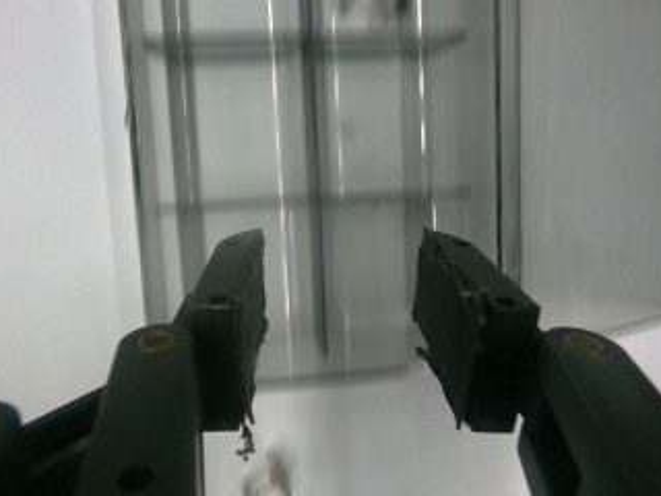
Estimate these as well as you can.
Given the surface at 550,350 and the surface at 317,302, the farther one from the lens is the surface at 317,302.
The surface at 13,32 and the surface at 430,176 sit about 17.8 centimetres from each other.
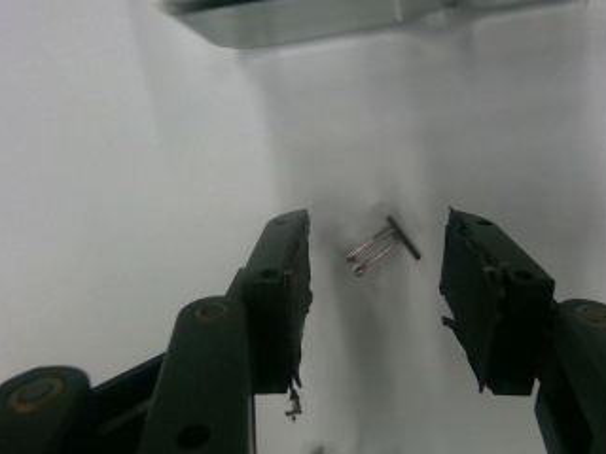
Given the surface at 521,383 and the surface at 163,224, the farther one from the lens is the surface at 163,224.
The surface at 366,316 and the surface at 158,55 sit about 9.9 centimetres from each other.
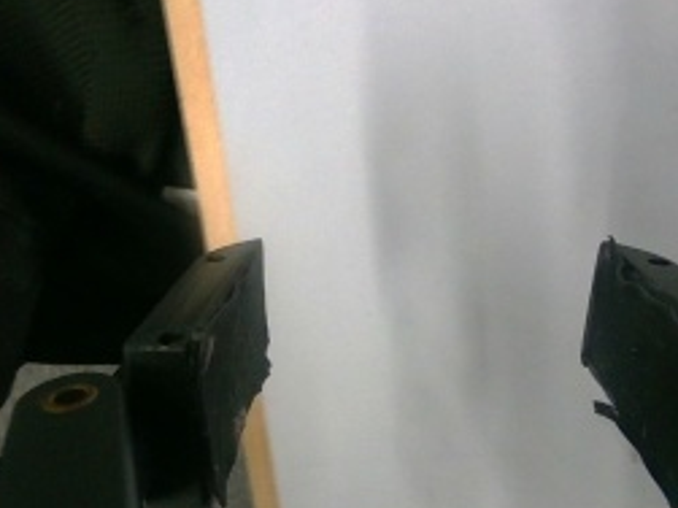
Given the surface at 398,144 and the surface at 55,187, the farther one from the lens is the surface at 55,187.
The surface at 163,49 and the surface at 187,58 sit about 3.8 centimetres from each other.
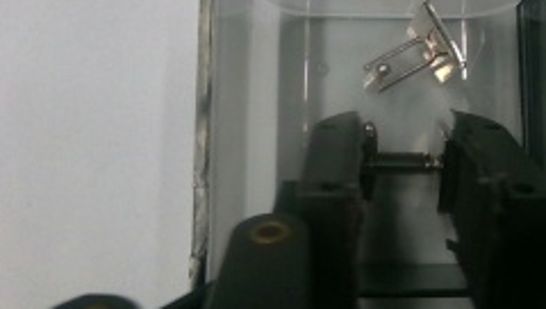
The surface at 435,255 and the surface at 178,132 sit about 6.7 centimetres from each other.
